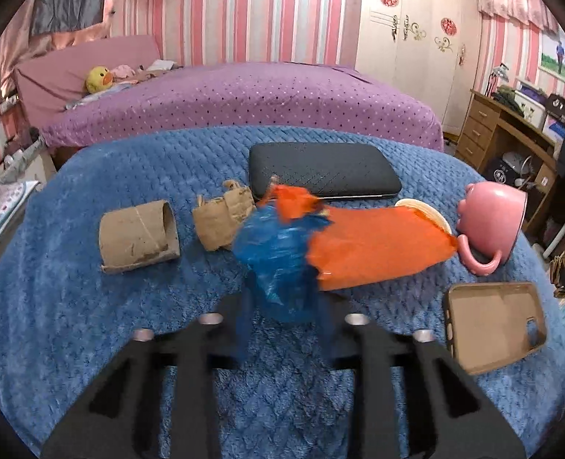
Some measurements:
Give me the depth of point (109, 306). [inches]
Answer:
4.6 inches
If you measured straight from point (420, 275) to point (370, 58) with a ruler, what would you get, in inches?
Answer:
89.6 inches
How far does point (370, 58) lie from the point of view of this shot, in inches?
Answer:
61.6 inches
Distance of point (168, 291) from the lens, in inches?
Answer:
5.3 inches
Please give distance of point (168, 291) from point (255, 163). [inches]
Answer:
5.4 inches
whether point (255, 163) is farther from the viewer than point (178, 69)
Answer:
Nope
